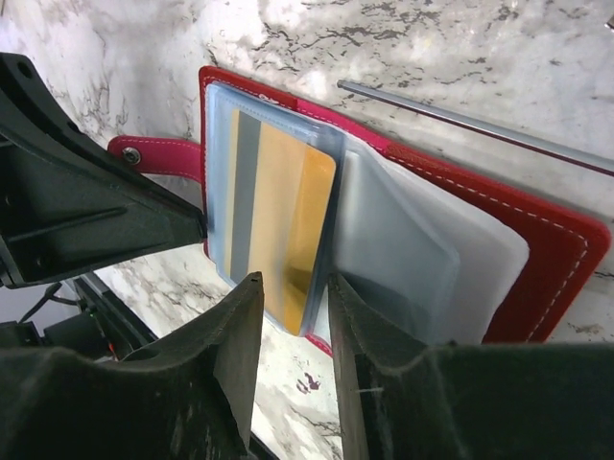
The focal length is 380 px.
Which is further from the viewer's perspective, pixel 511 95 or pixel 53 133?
pixel 53 133

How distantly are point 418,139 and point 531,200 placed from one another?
0.115 ft

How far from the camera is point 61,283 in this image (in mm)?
522

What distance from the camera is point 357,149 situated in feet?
0.393

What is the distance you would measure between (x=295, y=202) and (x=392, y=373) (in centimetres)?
10.1

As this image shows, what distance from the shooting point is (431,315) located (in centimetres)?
11.6

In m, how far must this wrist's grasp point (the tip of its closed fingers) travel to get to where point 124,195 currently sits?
0.089

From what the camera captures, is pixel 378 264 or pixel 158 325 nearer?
pixel 378 264

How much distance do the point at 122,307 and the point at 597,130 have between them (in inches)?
17.64

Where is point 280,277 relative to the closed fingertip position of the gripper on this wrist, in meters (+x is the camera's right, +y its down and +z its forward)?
(-0.007, -0.001, 0.010)

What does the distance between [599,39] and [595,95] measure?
0.011 m

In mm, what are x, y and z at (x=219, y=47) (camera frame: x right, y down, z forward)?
(-39, -79, 160)

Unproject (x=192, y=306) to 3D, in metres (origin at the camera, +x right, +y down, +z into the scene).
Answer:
(-0.085, 0.053, 0.272)

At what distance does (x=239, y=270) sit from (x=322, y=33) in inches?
4.30

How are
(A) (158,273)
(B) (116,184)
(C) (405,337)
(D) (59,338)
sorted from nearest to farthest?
1. (C) (405,337)
2. (B) (116,184)
3. (A) (158,273)
4. (D) (59,338)

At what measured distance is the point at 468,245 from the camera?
0.102 metres

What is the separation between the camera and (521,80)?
8.8 cm

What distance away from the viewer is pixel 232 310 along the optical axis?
10.3 centimetres

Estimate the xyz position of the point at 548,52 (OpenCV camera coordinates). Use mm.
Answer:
(53, -40, 82)

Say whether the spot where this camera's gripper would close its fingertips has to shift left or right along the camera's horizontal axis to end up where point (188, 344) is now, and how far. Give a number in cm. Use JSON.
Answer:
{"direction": "left", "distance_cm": 2.0}

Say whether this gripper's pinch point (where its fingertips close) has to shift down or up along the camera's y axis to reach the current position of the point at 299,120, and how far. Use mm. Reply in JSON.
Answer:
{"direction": "up", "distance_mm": 58}

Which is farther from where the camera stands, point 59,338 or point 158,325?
point 59,338

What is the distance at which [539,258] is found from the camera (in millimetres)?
94

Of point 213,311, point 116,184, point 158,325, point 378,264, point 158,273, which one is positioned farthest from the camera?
point 158,325

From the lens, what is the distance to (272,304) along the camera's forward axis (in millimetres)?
169

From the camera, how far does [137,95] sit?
22.8cm

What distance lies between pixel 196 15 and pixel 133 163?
0.081 metres
